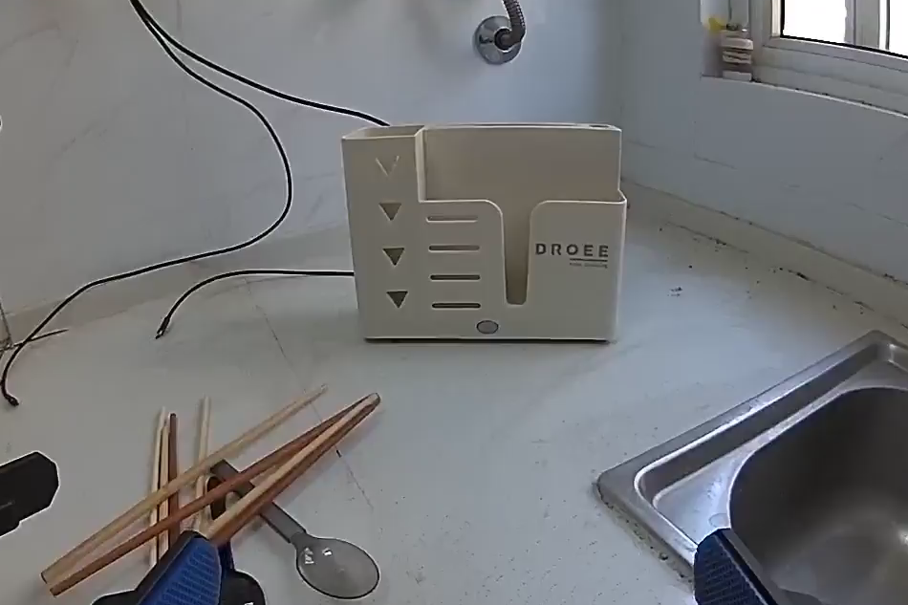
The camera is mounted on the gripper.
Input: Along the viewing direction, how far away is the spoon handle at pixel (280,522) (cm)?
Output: 30.1 cm
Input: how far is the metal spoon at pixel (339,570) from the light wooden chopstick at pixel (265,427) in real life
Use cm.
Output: 14.7 cm
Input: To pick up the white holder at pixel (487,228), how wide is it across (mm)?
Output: 207 mm
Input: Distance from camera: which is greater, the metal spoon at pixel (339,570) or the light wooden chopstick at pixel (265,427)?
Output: the light wooden chopstick
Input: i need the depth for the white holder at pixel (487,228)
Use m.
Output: 0.427 m
